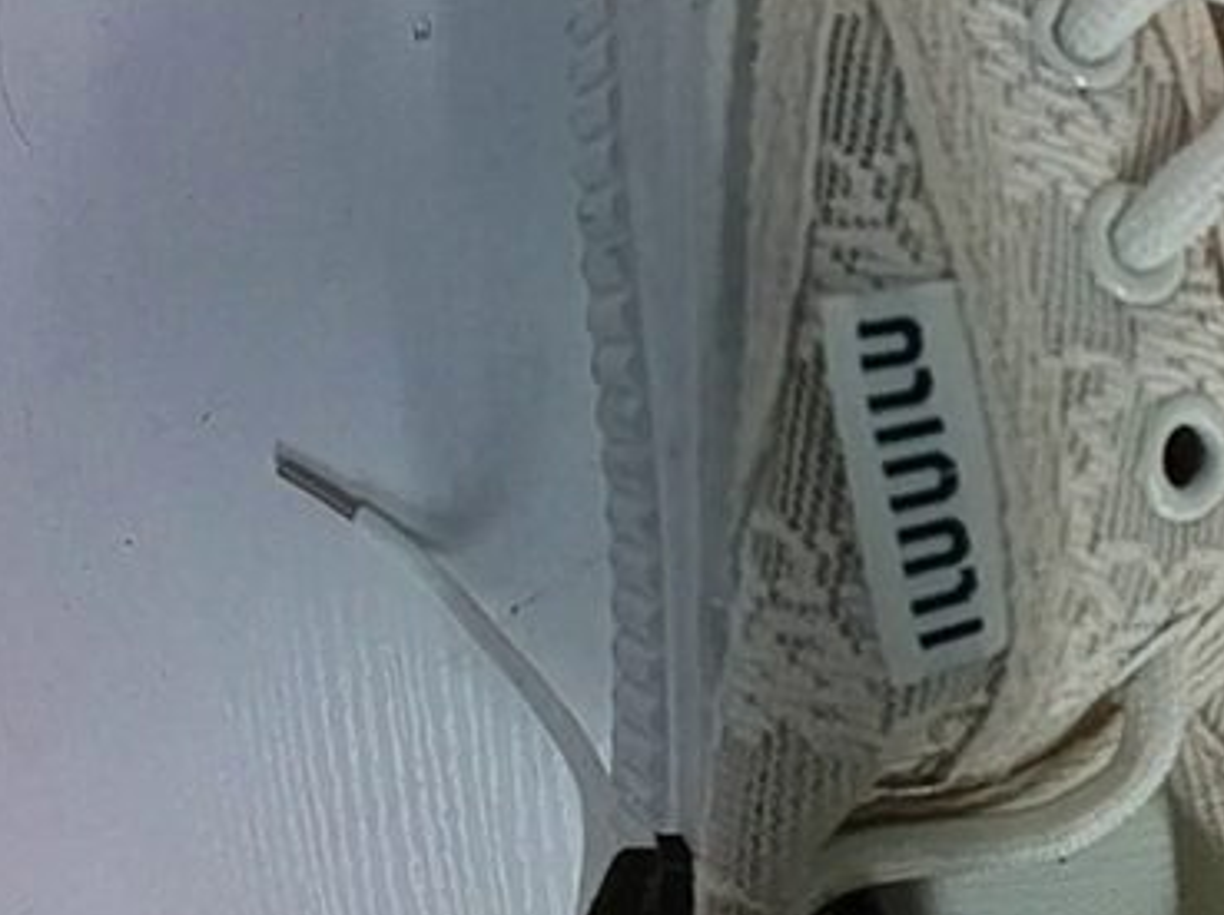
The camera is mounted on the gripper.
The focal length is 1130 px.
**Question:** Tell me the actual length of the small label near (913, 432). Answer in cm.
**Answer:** I make the small label near (913, 432) about 2.6 cm.

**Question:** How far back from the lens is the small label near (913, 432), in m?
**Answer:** Looks like 0.074 m.

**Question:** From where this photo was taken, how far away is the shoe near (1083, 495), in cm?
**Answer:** It's roughly 7.6 cm from the lens.

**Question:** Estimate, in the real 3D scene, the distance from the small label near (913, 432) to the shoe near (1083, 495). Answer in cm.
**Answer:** ~1.3 cm

